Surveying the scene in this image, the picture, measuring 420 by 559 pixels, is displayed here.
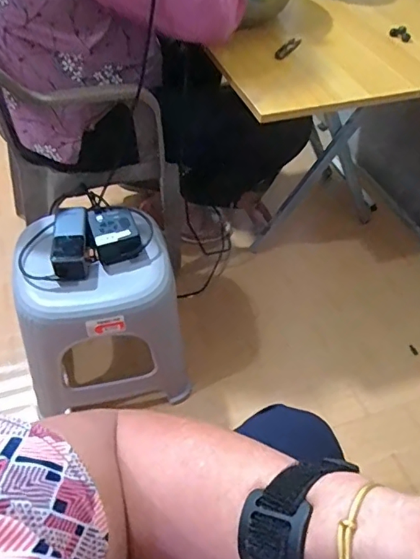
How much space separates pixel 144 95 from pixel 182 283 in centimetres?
44.3

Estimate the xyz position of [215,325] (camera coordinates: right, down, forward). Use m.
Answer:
(0.013, 0.102, 1.069)

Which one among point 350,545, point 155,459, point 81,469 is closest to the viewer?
point 350,545

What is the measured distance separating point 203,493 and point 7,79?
2.563 ft

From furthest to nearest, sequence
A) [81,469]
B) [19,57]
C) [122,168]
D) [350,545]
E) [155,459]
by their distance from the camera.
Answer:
[122,168] → [19,57] → [155,459] → [81,469] → [350,545]

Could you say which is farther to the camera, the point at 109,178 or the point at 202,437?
the point at 109,178

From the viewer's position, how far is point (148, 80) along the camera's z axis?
0.908 metres

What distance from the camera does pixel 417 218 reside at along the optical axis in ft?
4.084

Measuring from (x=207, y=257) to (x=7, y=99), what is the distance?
1.781 feet

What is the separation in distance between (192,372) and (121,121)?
49.6 cm

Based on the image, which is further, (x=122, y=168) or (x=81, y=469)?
(x=122, y=168)

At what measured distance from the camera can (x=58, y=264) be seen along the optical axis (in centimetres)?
75.4

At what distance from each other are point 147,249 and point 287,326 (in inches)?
16.62

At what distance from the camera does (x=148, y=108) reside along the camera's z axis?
0.837 m

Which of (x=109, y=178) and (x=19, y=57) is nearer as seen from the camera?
(x=19, y=57)

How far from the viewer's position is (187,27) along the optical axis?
2.489 ft

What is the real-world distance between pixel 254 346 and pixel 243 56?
1.883 feet

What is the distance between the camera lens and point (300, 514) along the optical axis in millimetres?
204

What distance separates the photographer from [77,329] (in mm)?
740

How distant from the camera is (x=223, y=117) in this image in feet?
3.600

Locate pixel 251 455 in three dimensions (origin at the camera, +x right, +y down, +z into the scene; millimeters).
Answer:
(21, 89, 244)

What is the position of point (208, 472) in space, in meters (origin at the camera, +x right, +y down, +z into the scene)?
(-0.001, 0.097, 0.244)

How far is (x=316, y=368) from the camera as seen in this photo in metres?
1.002
